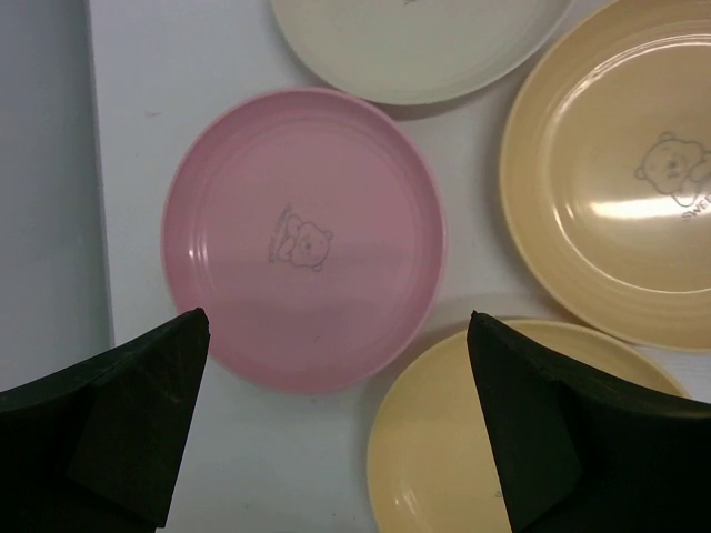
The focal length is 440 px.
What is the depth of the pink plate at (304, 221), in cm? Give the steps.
Actual size ≈ 19.8 cm
Edges: (214, 122), (396, 356)
Size in pixels = sqrt((396 - 214)^2 + (356 - 122)^2) = 296 px
Distance = focal length * actual size / size in pixels = 440 * 19.8 / 296 = 29.4 cm
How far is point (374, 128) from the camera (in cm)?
27.8
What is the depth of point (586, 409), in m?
0.07
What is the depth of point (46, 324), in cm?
39.2
